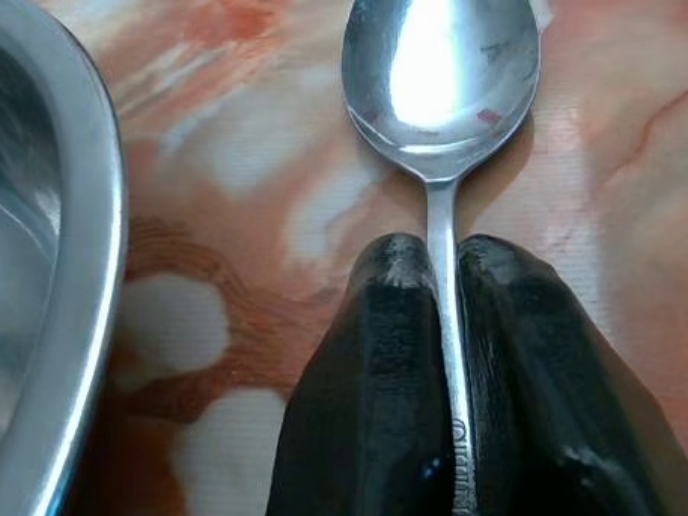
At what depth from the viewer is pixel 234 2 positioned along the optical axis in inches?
6.37

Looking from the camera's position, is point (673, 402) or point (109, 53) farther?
point (109, 53)

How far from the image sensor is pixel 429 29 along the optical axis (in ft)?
0.364

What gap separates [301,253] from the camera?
11.3 cm

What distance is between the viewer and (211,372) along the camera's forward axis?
0.337 ft

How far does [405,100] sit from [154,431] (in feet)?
0.235

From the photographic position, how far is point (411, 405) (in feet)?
0.198

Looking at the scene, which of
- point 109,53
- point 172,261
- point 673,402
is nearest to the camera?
point 673,402

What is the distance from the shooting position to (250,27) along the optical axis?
0.155m

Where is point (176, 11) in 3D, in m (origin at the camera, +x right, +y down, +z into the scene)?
(-0.047, -0.069, 0.165)

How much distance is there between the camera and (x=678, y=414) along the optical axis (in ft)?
0.280

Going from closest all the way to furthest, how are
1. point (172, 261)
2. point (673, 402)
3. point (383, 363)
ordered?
point (383, 363), point (673, 402), point (172, 261)

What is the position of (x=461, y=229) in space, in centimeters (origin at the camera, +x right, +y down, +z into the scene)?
(2.0, -0.5, 10.3)

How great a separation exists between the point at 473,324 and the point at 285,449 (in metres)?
0.029

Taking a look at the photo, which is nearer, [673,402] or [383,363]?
[383,363]

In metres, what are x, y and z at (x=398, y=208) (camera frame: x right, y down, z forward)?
(0.010, -0.009, 0.110)

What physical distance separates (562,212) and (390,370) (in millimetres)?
59

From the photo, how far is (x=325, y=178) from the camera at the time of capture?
121 mm

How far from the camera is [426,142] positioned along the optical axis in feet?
0.341

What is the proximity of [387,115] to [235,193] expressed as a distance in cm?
3.5

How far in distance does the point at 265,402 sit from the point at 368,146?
56 mm

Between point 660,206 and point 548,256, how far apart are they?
20mm

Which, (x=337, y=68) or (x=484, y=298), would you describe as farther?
(x=337, y=68)
